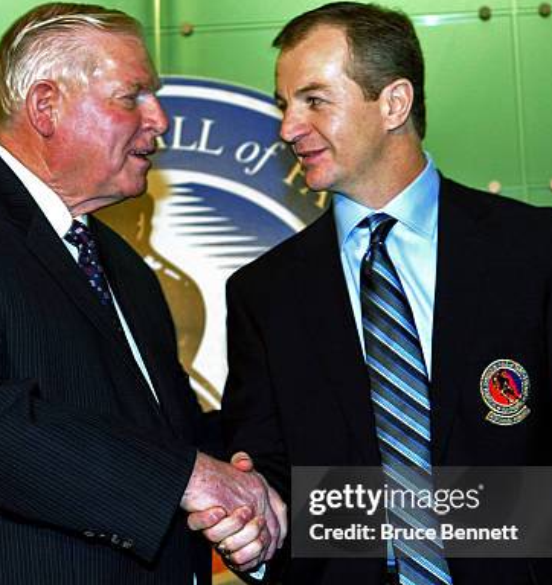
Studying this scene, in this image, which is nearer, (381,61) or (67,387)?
(67,387)

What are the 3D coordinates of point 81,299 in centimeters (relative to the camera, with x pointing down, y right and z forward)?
(1, -27, 188)

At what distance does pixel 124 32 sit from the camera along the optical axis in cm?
220

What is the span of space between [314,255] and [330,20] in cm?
42

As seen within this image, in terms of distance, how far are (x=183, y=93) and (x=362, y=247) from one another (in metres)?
0.91

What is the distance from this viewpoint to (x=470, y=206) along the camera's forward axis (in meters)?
2.09

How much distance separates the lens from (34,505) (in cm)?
164

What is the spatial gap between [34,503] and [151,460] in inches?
6.0

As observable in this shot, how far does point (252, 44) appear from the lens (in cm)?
292

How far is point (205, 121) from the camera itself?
9.39ft

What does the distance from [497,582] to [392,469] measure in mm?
210

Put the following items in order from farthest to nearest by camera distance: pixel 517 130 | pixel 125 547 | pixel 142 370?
pixel 517 130, pixel 142 370, pixel 125 547

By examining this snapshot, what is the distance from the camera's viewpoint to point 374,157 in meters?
2.18

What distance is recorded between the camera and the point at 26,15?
2.21 meters

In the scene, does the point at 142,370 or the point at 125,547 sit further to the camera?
the point at 142,370

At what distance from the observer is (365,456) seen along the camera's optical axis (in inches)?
75.2

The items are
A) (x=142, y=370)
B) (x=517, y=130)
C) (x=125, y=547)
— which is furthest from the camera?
(x=517, y=130)

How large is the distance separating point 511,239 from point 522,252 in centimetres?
3

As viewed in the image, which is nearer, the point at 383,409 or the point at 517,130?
the point at 383,409

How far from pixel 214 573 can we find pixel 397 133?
1.02 meters

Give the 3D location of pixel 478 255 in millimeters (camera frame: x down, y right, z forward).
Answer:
(-54, 296, 1999)

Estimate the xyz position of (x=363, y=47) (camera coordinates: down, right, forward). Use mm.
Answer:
(-402, 144, 2256)

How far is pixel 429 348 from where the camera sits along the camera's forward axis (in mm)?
1968
